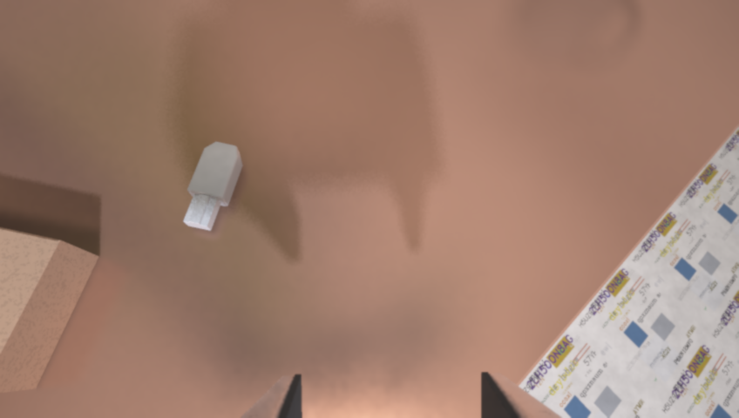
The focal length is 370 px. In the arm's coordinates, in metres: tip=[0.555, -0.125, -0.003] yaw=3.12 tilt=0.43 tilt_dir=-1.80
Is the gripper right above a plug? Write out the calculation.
Plug: at (213, 184)
Where the gripper would land: (369, 383)
Gap right in the image: about -0.079 m
Gap up in the image: about 0.091 m
Image right, in the arm's axes = (cos(yaw), sin(yaw)) = (cos(3.12), sin(3.12)) = (-1.000, 0.022)
Image up, in the arm's axes = (-sin(yaw), cos(yaw)) = (-0.022, -1.000)
Move = gap right * image right + gap up * image up = -0.079 * (-1.000, 0.022) + 0.091 * (-0.022, -1.000) = (0.077, -0.093) m
Target = tip + move = (0.555, -0.125) + (0.077, -0.093) = (0.632, -0.218) m
Distance to move = sqrt(0.077^2 + (-0.093)^2) = 0.121 m
Lined up (within 0.02 m)? 0.121 >= 0.02, so no
